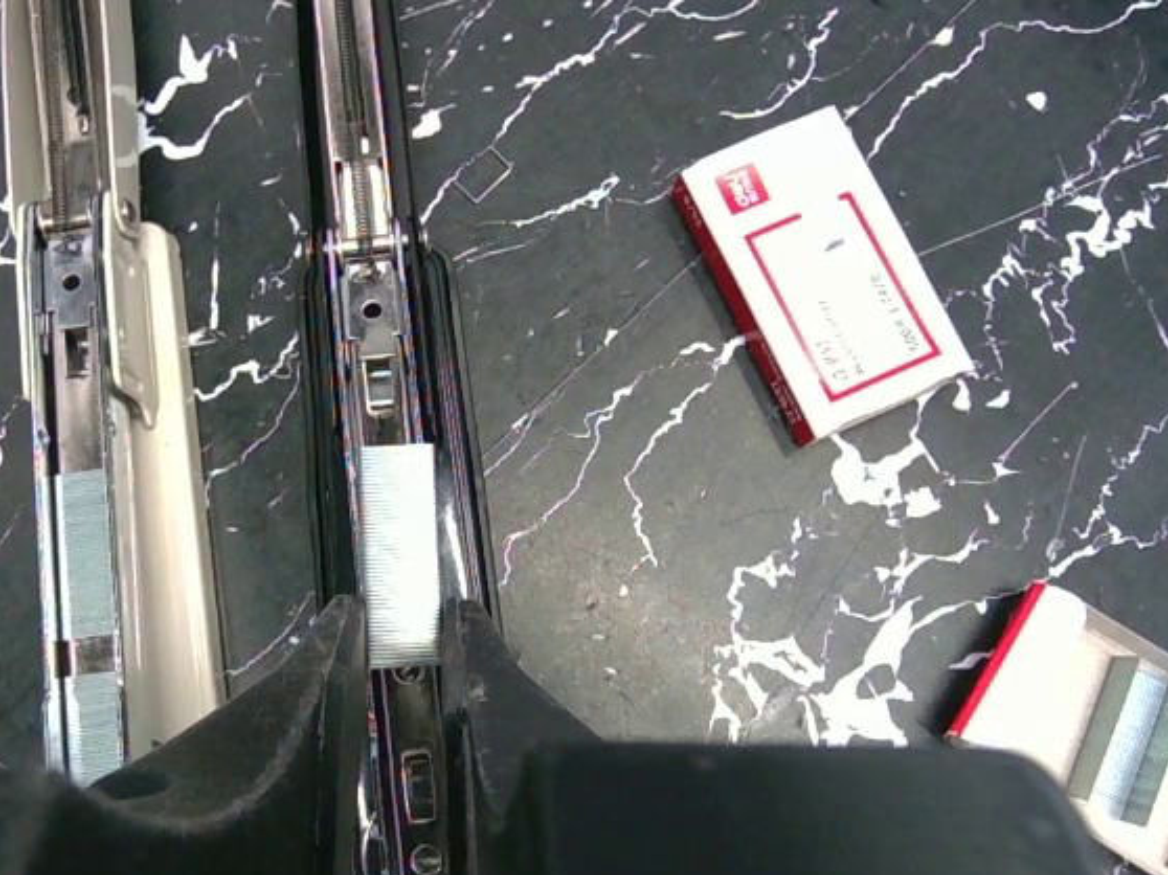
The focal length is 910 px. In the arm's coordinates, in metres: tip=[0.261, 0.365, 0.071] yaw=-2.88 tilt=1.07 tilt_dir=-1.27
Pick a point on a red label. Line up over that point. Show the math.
Red label: pixel (742, 187)
Spot straight below the gripper: (403, 619)
Gap right in the picture ≈ 0.072 m
Gap up in the picture ≈ 0.099 m
Picture right, in the arm's axes = (cos(yaw), sin(yaw)) = (cos(-2.88), sin(-2.88)) = (-0.966, -0.259)
Picture up, in the arm's axes = (-sin(yaw), cos(yaw)) = (0.259, -0.966)
Move = gap right × picture right + gap up × picture up = 0.072 × (-0.966, -0.259) + 0.099 × (0.259, -0.966) = (-0.044, -0.114) m
Goal = tip + move = (0.261, 0.365) + (-0.044, -0.114) = (0.217, 0.251) m
Length of the move = √((-0.044)² + (-0.114)²) = 0.122 m
Lined up to begin with (within 0.02 m)? 0.122 ≥ 0.02, so no
